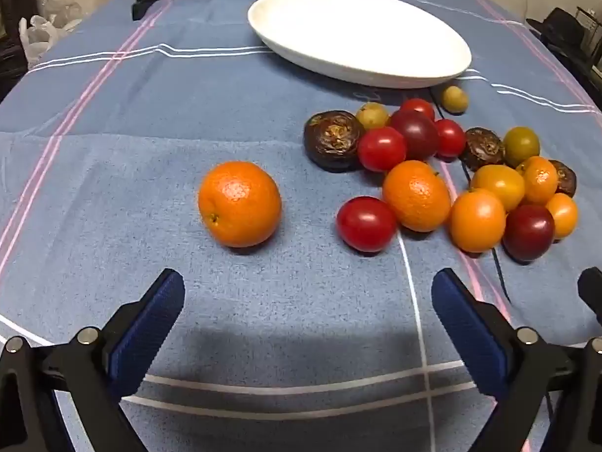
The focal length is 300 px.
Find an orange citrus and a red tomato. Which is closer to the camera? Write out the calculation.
Orange citrus: pixel (238, 200), depth ≈ 14.0 cm
Red tomato: pixel (384, 147), depth ≈ 17.7 cm
Compare the depths: 14.0 < 17.7
Closer to the camera: orange citrus
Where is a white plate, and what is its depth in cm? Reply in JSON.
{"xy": [364, 38], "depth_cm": 33.3}
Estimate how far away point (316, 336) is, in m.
0.138
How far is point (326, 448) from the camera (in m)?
0.102
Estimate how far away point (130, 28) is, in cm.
33.8
